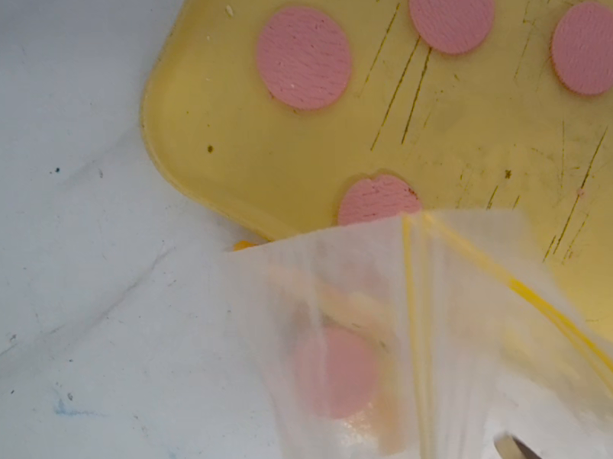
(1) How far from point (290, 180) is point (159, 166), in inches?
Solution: approximately 2 inches
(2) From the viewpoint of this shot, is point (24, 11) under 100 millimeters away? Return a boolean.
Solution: false
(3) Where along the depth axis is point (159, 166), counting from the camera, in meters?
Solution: approximately 0.24 meters
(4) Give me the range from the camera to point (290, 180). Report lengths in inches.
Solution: approximately 10 inches
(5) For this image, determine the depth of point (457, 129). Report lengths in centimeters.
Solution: approximately 25 centimeters
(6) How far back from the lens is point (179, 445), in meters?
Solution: approximately 0.26 meters
